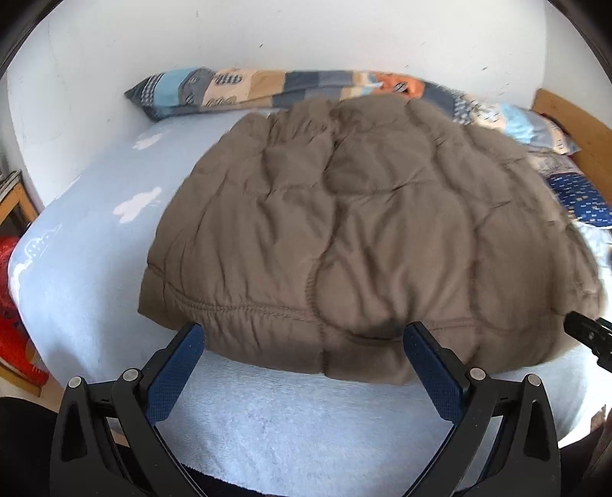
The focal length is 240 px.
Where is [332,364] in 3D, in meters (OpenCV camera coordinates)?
(0.017, 0.069, 0.136)

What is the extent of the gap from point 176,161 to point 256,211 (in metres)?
0.380

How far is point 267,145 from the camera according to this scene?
25.8 centimetres

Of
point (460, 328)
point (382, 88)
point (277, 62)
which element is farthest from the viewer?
point (277, 62)

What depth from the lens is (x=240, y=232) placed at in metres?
0.162

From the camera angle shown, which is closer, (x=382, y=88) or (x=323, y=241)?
(x=323, y=241)

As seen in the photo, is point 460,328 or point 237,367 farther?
point 237,367

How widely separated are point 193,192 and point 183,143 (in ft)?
1.395

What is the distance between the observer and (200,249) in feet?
0.521

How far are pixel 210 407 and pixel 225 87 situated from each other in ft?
2.899

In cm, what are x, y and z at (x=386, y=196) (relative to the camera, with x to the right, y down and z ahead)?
(6.2, -4.4, 16.7)

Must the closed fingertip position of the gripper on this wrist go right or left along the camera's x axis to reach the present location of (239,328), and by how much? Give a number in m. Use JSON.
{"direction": "left", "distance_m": 0.041}

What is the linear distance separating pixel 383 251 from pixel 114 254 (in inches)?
12.97

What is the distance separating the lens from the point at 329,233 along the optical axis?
157 millimetres

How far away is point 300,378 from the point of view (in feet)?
0.570

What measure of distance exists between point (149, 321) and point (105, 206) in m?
0.312

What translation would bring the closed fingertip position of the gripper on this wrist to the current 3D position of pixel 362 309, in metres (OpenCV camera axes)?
(0.035, -0.002, 0.005)

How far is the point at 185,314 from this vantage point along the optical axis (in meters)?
0.147

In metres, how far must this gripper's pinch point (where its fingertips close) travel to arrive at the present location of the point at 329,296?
0.020

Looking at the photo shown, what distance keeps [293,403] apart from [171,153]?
22.06 inches

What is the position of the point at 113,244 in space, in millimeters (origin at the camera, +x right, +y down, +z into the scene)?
(-279, -15, 258)

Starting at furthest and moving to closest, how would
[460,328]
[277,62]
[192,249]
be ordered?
[277,62], [192,249], [460,328]

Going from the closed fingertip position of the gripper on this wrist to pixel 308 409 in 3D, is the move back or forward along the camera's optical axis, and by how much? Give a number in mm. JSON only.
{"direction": "forward", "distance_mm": 26}

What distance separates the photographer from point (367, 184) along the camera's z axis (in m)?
0.177

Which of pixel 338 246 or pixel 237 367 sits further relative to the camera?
pixel 237 367

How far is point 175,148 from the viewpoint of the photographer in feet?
1.544

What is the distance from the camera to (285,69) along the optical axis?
37.35 inches
